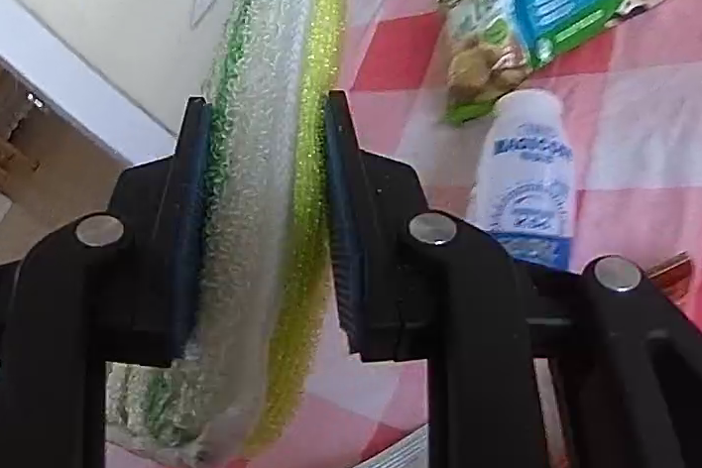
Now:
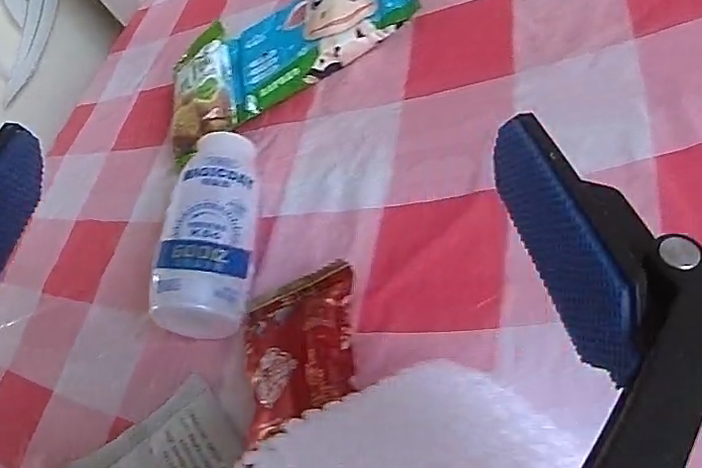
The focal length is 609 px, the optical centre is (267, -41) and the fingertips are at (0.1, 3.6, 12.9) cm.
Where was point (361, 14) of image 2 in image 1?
out of view
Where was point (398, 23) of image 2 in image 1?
out of view
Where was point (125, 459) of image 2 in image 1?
out of view
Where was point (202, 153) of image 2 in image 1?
[510, 116]
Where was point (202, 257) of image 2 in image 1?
[532, 253]
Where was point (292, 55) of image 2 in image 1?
out of view
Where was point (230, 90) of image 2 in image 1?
[519, 33]
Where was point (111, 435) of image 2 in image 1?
[377, 445]
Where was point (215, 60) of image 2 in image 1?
out of view
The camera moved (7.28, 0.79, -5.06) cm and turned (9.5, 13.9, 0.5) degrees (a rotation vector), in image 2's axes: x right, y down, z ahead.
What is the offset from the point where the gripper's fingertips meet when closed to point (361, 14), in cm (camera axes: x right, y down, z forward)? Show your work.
Same point in image 1: out of view, so can't triangulate
Depth ≈ 32.4 cm
Right of the camera = (x − centre x) × depth ÷ focal length = (361 − 267) × 32.4 ÷ 609 = 5.0 cm
Down from the camera = (y − centre y) × depth ÷ focal length = (14 − (-41)) × 32.4 ÷ 609 = 2.9 cm
From the fingertips = (right, down, depth) − fingertips = (5.0, 2.9, 32.4) − (0.1, 3.6, 12.9) = (4.9, -0.7, 19.5) cm
Between the fingers? no
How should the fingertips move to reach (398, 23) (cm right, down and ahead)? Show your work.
Same point in image 1: out of view, so can't triangulate
Depth ≈ 30.7 cm
Right of the camera = (x − centre x) × depth ÷ focal length = (398 − 267) × 30.7 ÷ 609 = 6.6 cm
Down from the camera = (y − centre y) × depth ÷ focal length = (23 − (-41)) × 30.7 ÷ 609 = 3.2 cm
From the fingertips = (right, down, depth) − fingertips = (6.6, 3.2, 30.7) − (0.1, 3.6, 12.9) = (6.5, -0.4, 17.8) cm
Between the fingers? no
